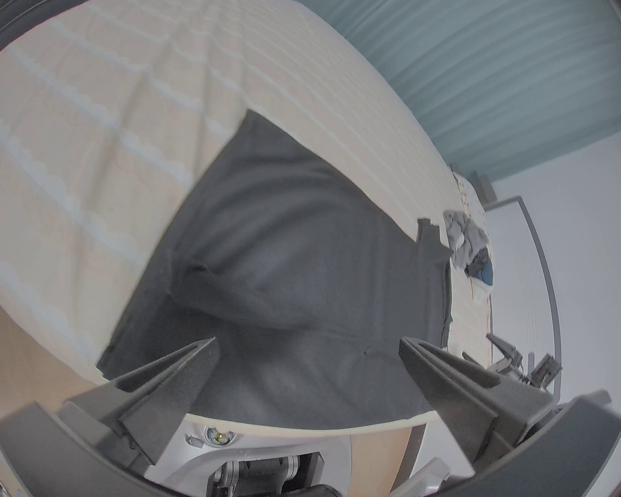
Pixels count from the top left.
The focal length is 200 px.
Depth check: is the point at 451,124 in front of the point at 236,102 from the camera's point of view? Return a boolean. false
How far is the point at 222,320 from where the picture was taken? From the viewpoint of this photo, the point at 222,320 is 5.5 inches away.
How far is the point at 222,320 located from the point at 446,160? The straight-line distance between the point at 222,320 and the point at 446,160 is 77.7 inches.
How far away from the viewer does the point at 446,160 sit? The point at 446,160 lies at roughly 56.0 inches from the camera.
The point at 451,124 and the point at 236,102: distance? Going straight from the point at 451,124 to the point at 236,102 covers 65.7 inches.
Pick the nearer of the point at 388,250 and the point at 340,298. From the camera's viewpoint, the closer of the point at 388,250 and the point at 340,298 is the point at 340,298.
